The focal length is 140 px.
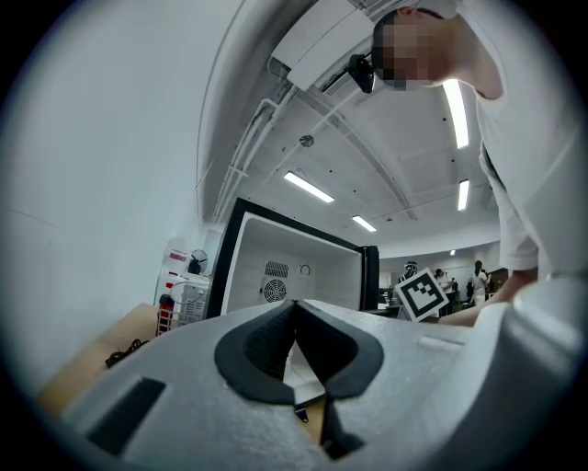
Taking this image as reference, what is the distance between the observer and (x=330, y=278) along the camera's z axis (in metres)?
0.493

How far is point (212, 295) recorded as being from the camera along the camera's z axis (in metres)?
0.189

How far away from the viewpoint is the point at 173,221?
1265mm

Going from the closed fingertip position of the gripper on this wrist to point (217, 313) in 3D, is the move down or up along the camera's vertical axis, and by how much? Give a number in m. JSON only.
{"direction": "down", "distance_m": 0.074}

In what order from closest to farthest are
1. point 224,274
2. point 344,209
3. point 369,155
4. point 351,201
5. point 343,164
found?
1. point 224,274
2. point 369,155
3. point 343,164
4. point 351,201
5. point 344,209

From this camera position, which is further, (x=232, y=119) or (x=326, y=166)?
(x=326, y=166)

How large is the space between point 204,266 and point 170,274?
279.5cm

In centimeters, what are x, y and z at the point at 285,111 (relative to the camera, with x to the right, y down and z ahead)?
(-16.6, -207.9, 192.4)

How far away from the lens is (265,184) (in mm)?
3988

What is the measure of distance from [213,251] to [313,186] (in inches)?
175.21

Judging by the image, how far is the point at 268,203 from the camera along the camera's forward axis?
5.038m

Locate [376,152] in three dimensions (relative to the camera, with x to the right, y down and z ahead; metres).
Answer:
(1.557, -1.556, 2.220)

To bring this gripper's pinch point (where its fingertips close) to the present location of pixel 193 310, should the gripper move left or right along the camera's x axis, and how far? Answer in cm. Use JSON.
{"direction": "left", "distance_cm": 38.5}

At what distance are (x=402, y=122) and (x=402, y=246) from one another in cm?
439.5

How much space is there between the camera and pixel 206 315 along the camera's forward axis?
17.7cm

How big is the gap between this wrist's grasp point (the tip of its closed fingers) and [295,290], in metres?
0.430

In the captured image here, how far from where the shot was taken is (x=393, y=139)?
73.47 inches

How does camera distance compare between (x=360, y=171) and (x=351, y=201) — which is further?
(x=351, y=201)

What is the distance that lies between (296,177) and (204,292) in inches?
91.77

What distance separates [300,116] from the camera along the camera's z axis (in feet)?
6.483

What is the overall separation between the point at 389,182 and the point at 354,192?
1.026 meters

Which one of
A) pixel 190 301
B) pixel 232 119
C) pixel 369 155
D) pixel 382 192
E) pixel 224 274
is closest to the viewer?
pixel 224 274

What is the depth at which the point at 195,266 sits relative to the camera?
11.388ft

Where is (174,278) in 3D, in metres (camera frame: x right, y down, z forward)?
(-1.352, 0.504, 1.224)

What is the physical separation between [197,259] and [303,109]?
4.469 metres

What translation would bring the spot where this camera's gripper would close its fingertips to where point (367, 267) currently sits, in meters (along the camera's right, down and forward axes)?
(0.224, 0.055, 0.297)

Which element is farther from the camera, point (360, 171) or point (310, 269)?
point (360, 171)
